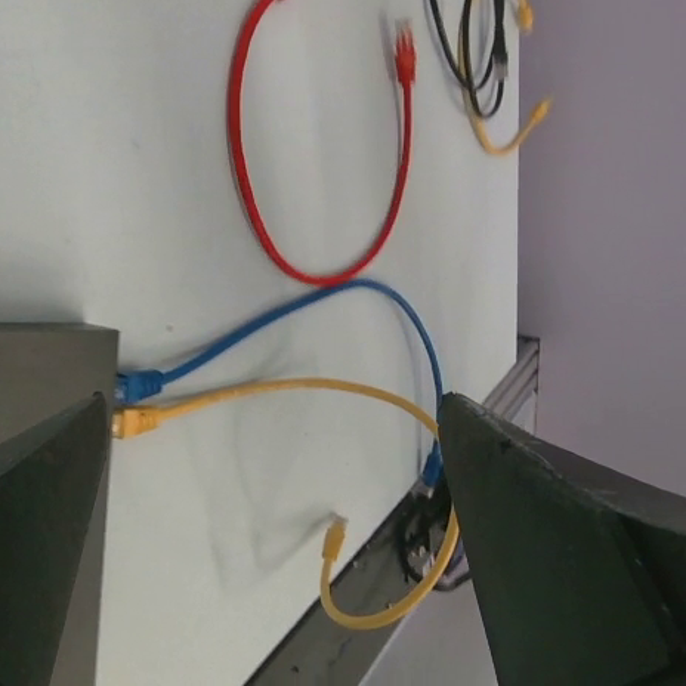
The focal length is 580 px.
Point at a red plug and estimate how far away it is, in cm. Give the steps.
Pixel: (405, 56)
Opposite edges: (405, 24), (405, 86)
Apparent size = 86 - 24 = 62 px
Physical size ≈ 4.6 cm
Distance = focal length · physical size / apparent size = 580 · 4.6 / 62 = 43.0 cm
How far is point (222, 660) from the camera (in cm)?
35.3
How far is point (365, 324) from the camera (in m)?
0.432
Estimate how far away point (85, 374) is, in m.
0.225
